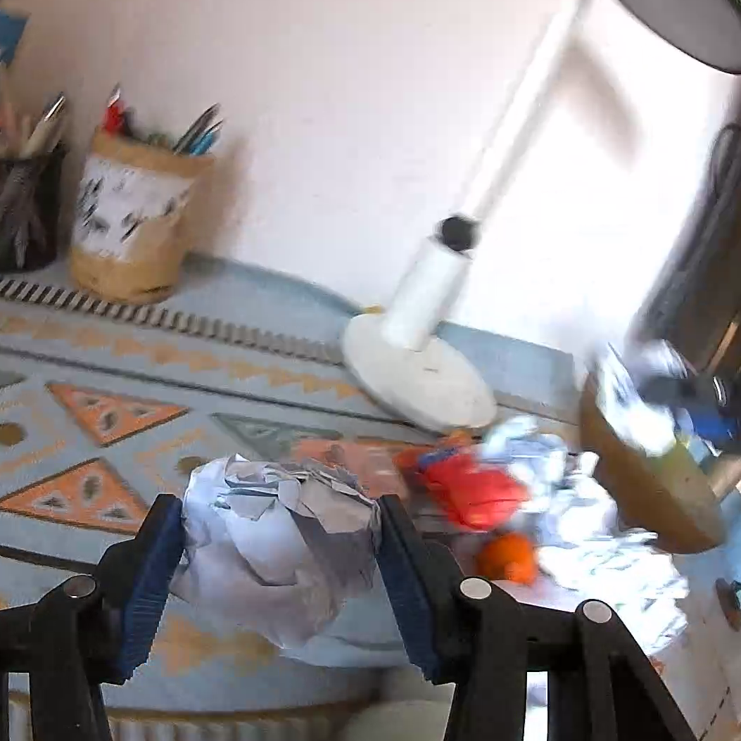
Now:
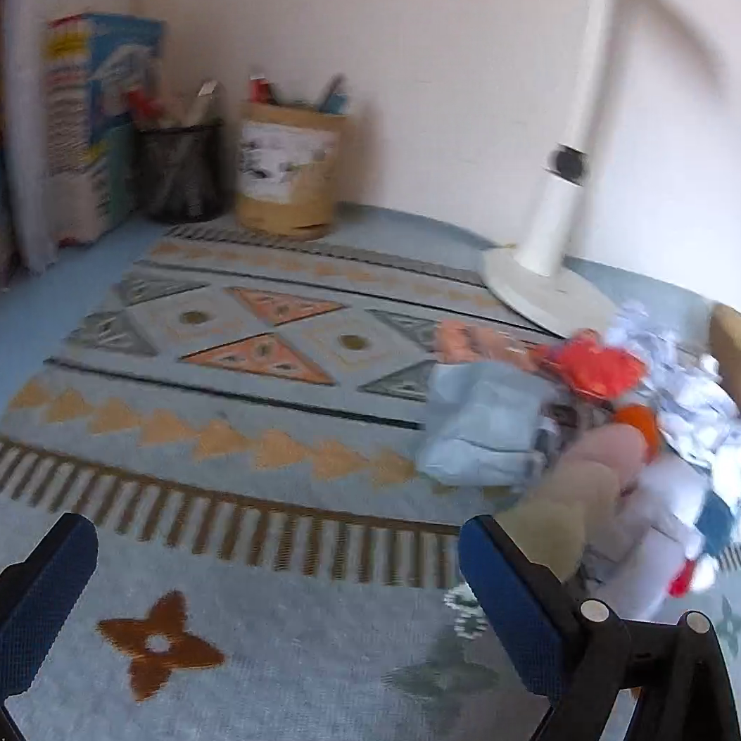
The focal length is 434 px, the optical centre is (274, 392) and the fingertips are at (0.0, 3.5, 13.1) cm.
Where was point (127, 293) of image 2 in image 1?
out of view
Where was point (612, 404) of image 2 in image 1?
[490, 534]
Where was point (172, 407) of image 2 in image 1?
out of view
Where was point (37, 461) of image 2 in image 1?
out of view
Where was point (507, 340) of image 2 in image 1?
[376, 458]
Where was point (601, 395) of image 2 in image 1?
[479, 526]
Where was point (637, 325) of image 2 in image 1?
[518, 435]
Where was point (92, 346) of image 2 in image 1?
out of view
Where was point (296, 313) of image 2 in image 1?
[129, 425]
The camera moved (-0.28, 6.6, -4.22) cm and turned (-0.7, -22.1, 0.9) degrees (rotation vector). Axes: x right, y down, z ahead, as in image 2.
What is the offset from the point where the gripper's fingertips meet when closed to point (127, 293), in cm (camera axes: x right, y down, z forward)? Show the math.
In image 1: out of view, so can't triangulate
Estimated depth ≈ 28.1 cm
Right of the camera ≈ -10.1 cm
Down from the camera ≈ -6.9 cm
From the fingertips = (right, down, depth) - fingertips = (-10.1, -6.9, 28.1) - (0.0, 3.5, 13.1) = (-10.1, -10.4, 15.0) cm
Between the fingers? no
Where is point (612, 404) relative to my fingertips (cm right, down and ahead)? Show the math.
In image 1: (490, 534)
Lens distortion: too large to triangulate
Estimated depth ≈ 19.8 cm
Right of the camera ≈ 19.9 cm
Down from the camera ≈ 0.7 cm
From the fingertips = (right, down, depth) - fingertips = (19.9, 0.7, 19.8) - (0.0, 3.5, 13.1) = (19.9, -2.8, 6.7) cm
Between the fingers? no
